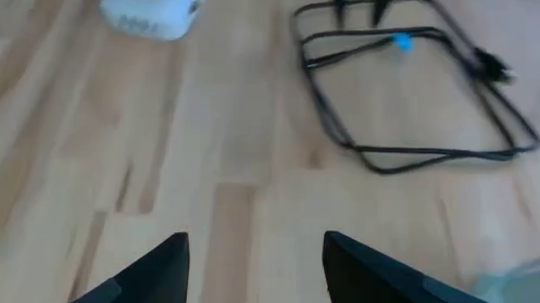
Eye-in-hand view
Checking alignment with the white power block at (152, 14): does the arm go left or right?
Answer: left
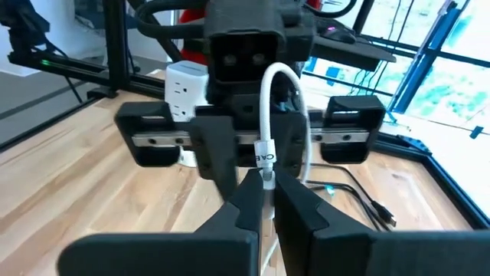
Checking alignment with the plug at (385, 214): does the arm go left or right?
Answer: right
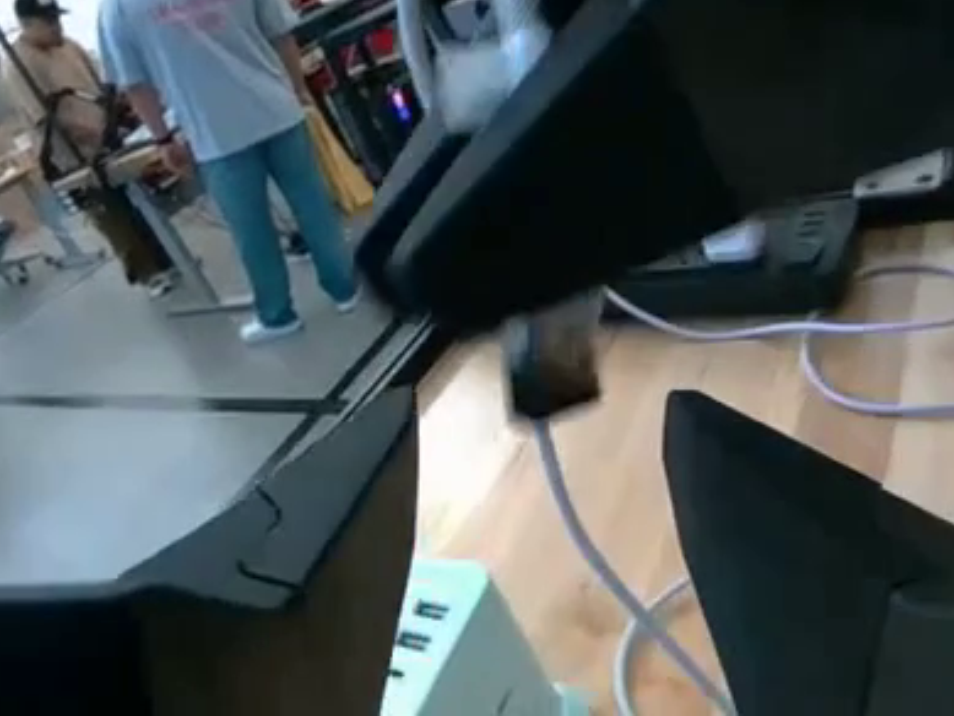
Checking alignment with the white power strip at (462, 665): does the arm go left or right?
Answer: left
